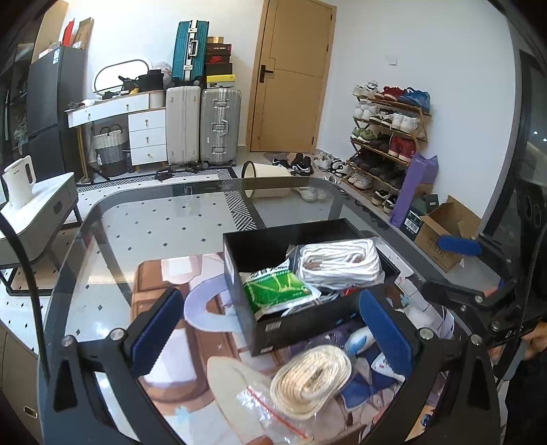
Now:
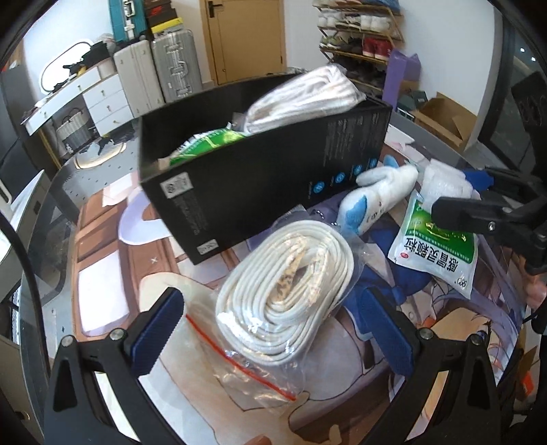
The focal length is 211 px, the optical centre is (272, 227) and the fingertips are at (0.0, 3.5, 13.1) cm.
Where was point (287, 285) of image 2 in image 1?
[314, 381]
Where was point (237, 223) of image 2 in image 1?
[286, 337]
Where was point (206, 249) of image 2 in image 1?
[265, 350]
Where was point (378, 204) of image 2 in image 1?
[372, 340]
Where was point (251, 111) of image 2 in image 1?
[305, 254]
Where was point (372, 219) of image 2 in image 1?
[367, 347]
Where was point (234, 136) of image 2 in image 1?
[295, 279]
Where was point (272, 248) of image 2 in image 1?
[307, 360]
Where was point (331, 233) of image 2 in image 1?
[341, 356]
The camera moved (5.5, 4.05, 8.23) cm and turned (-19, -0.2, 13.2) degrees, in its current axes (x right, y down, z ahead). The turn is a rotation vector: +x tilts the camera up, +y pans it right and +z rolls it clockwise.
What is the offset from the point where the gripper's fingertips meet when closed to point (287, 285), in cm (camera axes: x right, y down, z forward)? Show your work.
Same point in image 1: (314, 381)
Lens distortion: too large to triangulate
Depth ≈ 10.0 cm
Right of the camera = (x − centre x) × depth / focal length = (287 − 272) × 10.0 / 211 = 0.7 cm
Down from the camera = (y − centre y) × depth / focal length = (285 − 227) × 10.0 / 211 = 2.7 cm
From the fingertips = (right, down, depth) − fingertips = (0.7, 2.7, 10.0) − (0.0, 3.5, 13.1) = (0.7, -0.8, -3.1) cm
Would closing now pinch that exact spot? maybe
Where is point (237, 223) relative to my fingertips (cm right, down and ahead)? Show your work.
Same point in image 1: (286, 337)
Lens distortion: too large to triangulate
Depth ≈ 12.6 cm
Right of the camera = (x − centre x) × depth / focal length = (237 − 272) × 12.6 / 211 = -2.1 cm
Down from the camera = (y − centre y) × depth / focal length = (223 − 227) × 12.6 / 211 = -0.2 cm
From the fingertips = (right, down, depth) − fingertips = (-2.1, -0.2, 12.6) − (0.0, 3.5, 13.1) = (-2.1, -3.7, -0.5) cm
Would closing now pinch that exact spot? no
